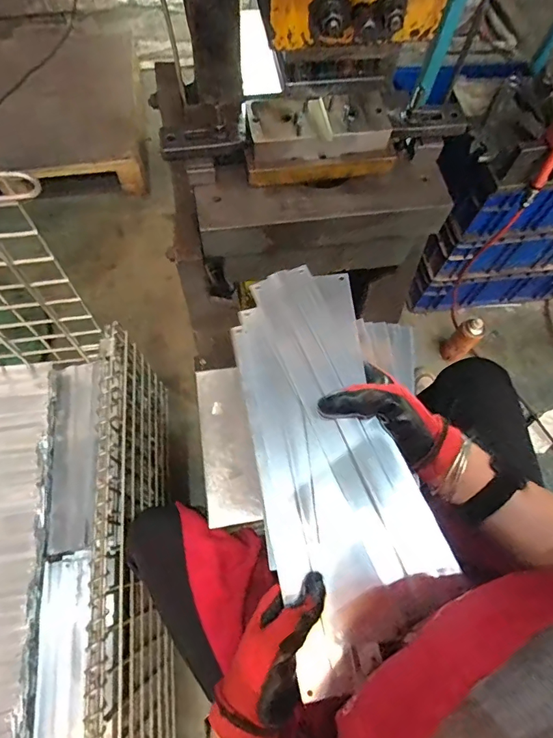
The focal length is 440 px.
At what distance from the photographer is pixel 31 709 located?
62.3 cm

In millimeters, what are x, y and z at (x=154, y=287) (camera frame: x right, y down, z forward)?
(-383, -257, 1387)

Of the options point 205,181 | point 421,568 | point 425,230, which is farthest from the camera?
point 425,230

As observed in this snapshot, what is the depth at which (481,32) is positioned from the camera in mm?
1837

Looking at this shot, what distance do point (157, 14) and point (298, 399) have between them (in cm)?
183.1

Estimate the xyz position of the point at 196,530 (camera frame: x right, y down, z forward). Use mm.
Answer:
(-108, 216, 591)

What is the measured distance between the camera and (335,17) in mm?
399

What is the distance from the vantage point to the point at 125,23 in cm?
160.2

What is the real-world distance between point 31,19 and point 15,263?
61.06 inches

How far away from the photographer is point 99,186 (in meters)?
1.410

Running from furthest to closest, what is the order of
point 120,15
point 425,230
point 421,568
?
point 120,15 → point 425,230 → point 421,568

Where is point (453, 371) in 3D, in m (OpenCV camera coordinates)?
(0.253, 0.003, 0.633)

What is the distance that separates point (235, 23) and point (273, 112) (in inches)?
5.32

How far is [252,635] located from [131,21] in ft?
6.604

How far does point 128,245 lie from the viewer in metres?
1.410

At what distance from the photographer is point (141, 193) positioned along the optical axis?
1.464 m

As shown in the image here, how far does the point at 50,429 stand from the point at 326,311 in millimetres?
594

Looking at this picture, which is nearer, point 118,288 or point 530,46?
point 118,288

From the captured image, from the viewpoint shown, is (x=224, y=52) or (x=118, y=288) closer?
(x=224, y=52)

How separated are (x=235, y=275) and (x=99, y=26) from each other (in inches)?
58.93

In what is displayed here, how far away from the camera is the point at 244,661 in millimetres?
340

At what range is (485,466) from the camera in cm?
39.1

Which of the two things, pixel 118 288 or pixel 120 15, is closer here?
pixel 118 288
